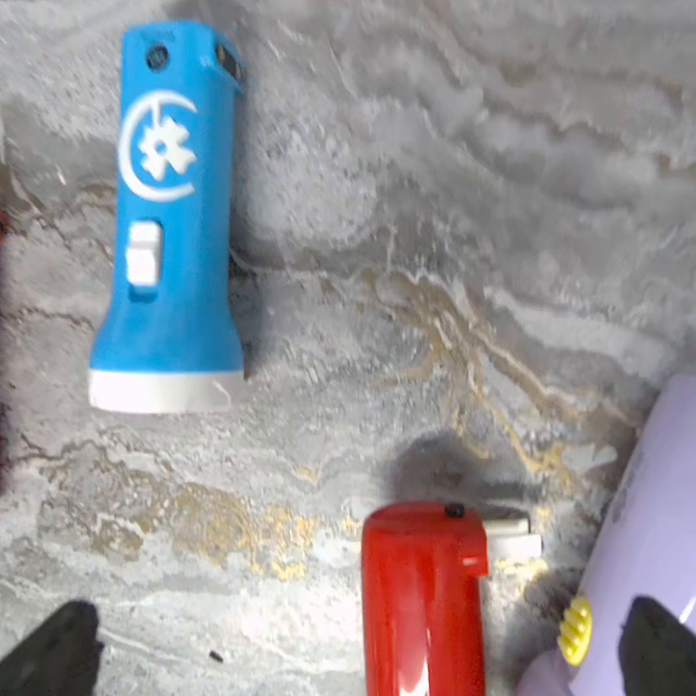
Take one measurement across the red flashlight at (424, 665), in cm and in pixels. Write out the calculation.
Physical span ≈ 3.6 cm
Edges: (365, 665), (484, 665)
Span in the image = 484 - 365 = 119 px
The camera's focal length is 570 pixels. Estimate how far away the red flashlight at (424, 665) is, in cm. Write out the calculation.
Depth = focal length * physical span / span in the image = 570 * 3.6 / 119 = 17.2 cm
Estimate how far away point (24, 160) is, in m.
0.231
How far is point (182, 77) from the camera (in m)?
0.179
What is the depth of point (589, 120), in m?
0.177
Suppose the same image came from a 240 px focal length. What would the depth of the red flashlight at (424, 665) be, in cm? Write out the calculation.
Depth = focal length * physical span / span in the image = 240 * 3.6 / 119 = 7.3 cm
